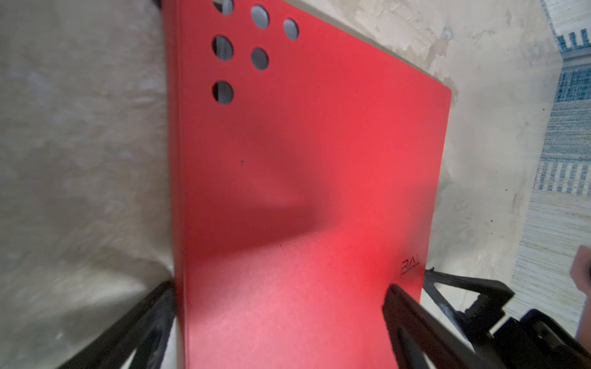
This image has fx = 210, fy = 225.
Q: If you measured from the camera, would the surface at <523, 97> or the surface at <247, 356> be closer?
A: I'd say the surface at <247, 356>.
Q: I'd like to know the distance between the surface at <478, 301> and the surface at <356, 46>. (in m)
A: Just about 0.275 m.
Q: The surface at <478, 301> is how far from the camera in m?
A: The camera is 0.221 m from the surface at <478, 301>.
Q: Depth to the surface at <412, 276>, please. (in m)
A: Roughly 0.203 m from the viewpoint.
Q: Estimate how far from the lens the surface at <356, 46> is. (in m)
A: Maybe 0.118 m.
Q: The surface at <81, 204> closer than the surface at <477, 80>? True or false?
A: True
